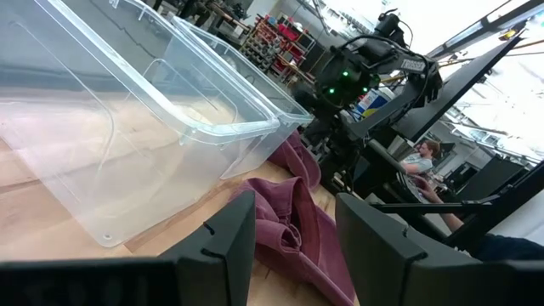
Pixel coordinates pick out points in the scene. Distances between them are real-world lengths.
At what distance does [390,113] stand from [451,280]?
26.57 inches

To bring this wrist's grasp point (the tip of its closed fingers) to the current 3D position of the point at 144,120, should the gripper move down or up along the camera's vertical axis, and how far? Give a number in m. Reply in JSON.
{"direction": "up", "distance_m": 0.044}

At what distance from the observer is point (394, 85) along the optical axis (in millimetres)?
664

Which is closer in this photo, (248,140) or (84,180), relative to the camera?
(84,180)

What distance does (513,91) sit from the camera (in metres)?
4.002

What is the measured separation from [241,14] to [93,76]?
4532mm

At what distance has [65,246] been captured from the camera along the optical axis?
220 mm

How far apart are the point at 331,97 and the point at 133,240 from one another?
0.489 metres

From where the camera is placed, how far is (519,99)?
397.3 centimetres

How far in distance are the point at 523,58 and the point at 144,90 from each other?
533.4 centimetres

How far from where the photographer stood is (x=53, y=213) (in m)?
0.235

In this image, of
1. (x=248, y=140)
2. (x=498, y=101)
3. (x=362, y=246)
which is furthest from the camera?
(x=498, y=101)

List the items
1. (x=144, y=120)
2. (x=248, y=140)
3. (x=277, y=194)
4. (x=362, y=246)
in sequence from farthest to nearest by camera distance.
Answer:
(x=277, y=194), (x=248, y=140), (x=144, y=120), (x=362, y=246)

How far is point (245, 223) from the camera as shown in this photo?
0.077 meters

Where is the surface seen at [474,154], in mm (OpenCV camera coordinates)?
(3227, -18, 4389)

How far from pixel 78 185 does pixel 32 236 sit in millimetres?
48

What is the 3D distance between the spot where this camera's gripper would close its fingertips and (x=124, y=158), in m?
0.161

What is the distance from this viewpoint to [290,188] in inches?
16.90

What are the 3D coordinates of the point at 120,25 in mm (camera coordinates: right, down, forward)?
(-202, -169, 356)

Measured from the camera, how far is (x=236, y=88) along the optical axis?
0.378m

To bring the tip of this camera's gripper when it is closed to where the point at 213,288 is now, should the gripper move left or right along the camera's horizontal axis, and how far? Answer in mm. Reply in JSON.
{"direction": "left", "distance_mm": 21}

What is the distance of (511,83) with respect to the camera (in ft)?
13.176

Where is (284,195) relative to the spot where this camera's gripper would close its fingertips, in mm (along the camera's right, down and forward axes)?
(5, 43, 315)

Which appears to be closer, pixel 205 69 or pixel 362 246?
pixel 362 246

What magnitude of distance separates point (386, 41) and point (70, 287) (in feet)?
1.956

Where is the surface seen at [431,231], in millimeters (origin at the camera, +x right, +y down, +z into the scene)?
(479, 233, 833)

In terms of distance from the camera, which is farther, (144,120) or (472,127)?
(472,127)
